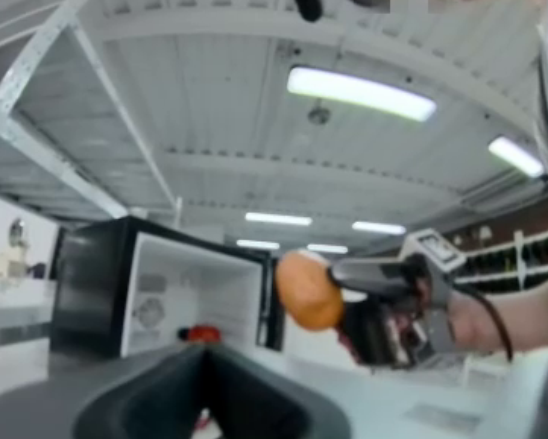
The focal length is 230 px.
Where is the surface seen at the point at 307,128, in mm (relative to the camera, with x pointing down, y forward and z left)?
(-1000, 2532, -397)

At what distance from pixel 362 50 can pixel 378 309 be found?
1.757 meters

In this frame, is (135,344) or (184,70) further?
(184,70)

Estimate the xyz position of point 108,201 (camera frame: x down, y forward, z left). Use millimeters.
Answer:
(-79, 730, 633)

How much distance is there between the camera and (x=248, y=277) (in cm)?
59.4

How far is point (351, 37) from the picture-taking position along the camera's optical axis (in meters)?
1.333

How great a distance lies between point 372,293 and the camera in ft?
0.772

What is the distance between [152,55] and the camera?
1.453 meters

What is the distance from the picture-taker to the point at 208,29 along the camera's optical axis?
1177 millimetres

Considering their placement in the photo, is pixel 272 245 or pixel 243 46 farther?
pixel 272 245

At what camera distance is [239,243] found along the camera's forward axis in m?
6.586

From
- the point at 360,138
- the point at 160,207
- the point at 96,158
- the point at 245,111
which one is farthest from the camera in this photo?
the point at 360,138

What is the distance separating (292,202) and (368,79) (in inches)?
127.37

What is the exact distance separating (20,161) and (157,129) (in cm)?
234.4

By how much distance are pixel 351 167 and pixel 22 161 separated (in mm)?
3502

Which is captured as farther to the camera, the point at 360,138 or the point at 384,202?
the point at 384,202

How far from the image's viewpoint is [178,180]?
3622 mm

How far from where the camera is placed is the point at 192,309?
2.004 feet

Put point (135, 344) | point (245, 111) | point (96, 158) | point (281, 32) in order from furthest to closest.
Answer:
1. point (245, 111)
2. point (281, 32)
3. point (96, 158)
4. point (135, 344)

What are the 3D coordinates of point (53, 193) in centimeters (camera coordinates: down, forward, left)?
(-10.8, 57.9, 78.5)

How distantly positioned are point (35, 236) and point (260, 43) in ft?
13.888

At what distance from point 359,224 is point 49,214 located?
494.7 cm

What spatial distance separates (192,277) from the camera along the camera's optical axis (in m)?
0.630
